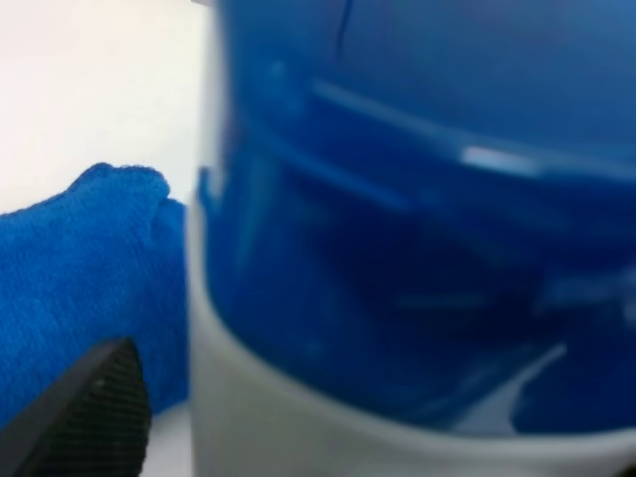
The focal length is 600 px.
Looking through the camera, the spot at pixel (x=18, y=373) is about 5.1 in away.
Looking through the camera, the spot at pixel (x=70, y=302) is about 5.4 in away.
Looking through the camera, the spot at pixel (x=139, y=292) is about 5.7 in away.
Looking through the camera, the spot at pixel (x=142, y=322) is about 5.7 in away.
Looking through the camera, the spot at pixel (x=77, y=271) is about 5.5 in away.
Looking through the camera, the spot at pixel (x=155, y=348) is about 5.8 in away.
The actual distance between the spot at pixel (x=139, y=292) and the spot at pixel (x=70, y=302) is close to 0.6 in.
Seen from the camera, the spot at pixel (x=73, y=248) lies at a depth of 5.6 in.
